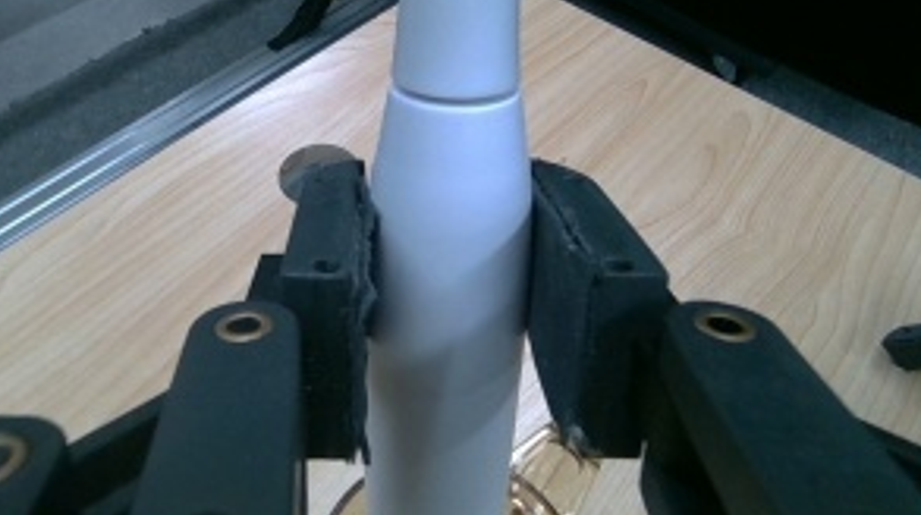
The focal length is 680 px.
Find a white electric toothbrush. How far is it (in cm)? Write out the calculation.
Location: (451, 177)
Edges: (372, 177), (529, 180)
Apparent size = sqrt((529 - 372)^2 + (180 - 177)^2) = 157 px
True size ≈ 2.1 cm
Distance = focal length * true size / apparent size = 680 * 2.1 / 157 = 9.1 cm
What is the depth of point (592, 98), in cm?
44.9
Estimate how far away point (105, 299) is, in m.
0.35
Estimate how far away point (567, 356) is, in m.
0.08
